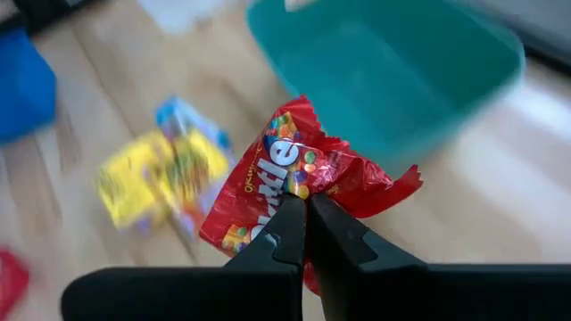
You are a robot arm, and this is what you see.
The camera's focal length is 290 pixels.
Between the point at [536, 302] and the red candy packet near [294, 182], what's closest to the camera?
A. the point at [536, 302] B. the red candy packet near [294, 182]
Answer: A
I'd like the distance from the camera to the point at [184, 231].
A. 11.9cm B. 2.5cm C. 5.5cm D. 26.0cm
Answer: D
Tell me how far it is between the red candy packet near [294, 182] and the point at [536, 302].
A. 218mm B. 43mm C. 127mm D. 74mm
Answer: D
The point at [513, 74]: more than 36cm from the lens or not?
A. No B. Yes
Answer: A
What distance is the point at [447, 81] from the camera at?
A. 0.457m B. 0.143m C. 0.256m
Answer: C
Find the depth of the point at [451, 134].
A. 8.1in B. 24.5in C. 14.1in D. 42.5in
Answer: A
